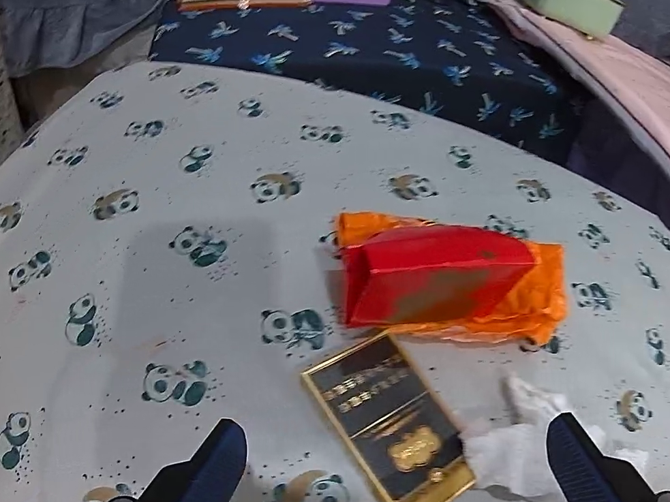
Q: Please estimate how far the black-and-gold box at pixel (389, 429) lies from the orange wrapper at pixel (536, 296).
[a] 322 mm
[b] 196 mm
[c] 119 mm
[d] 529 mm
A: c
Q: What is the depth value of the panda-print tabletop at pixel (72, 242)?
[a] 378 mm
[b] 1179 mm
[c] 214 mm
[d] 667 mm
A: c
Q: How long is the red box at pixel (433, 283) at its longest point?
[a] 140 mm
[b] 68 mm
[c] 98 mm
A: c
